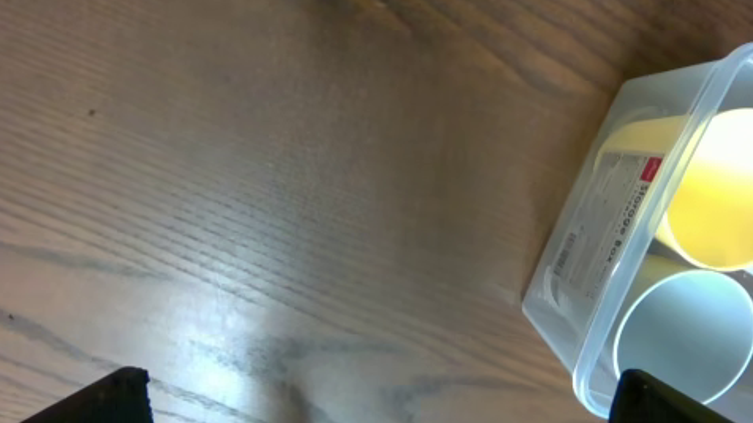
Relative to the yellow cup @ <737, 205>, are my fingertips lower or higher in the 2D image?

Lower.

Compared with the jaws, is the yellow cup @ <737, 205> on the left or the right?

Right.

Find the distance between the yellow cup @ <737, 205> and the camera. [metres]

0.258 meters.

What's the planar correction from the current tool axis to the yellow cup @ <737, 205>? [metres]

0.185 meters to the right, 0.037 meters down.

